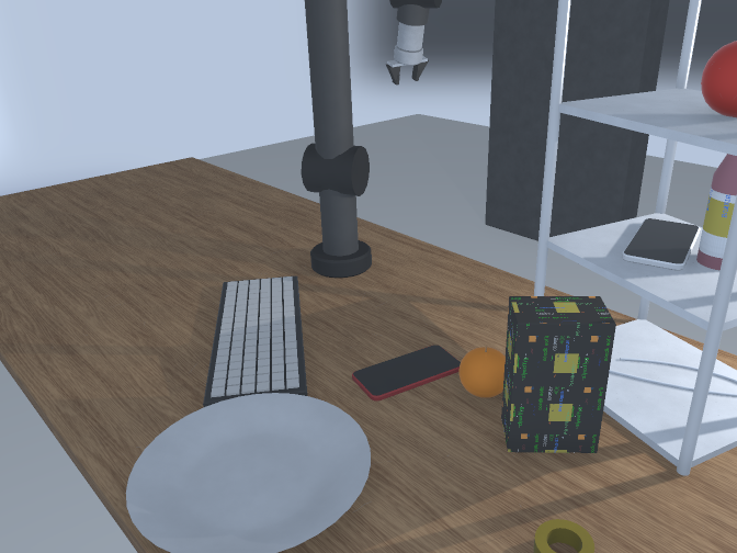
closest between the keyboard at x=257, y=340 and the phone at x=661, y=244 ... The phone.
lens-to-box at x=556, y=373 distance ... 66.7 centimetres.
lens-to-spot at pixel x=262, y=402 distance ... 79.1 centimetres.
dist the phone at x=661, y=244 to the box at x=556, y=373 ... 23.5 centimetres.
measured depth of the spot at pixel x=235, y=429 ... 76.3 centimetres.
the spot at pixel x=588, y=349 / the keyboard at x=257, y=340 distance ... 48.5 centimetres.
